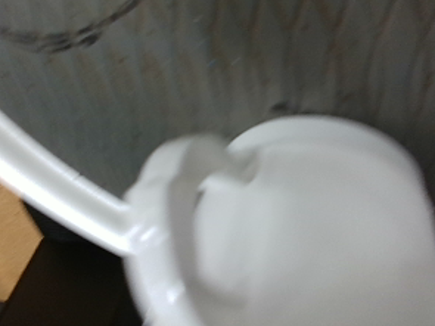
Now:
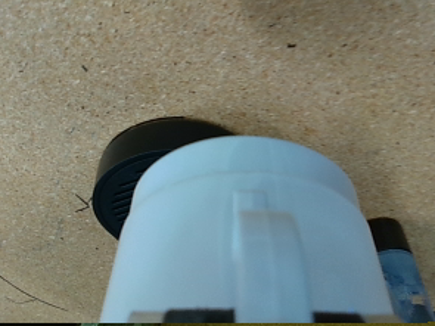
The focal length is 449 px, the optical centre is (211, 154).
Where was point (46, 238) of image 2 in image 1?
out of view
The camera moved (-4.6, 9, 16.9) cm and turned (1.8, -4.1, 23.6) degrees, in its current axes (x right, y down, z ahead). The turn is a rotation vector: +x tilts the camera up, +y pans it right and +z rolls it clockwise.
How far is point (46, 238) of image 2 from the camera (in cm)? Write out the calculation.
Same point in image 1: out of view, so can't triangulate
Estimated depth ≈ 39.0 cm
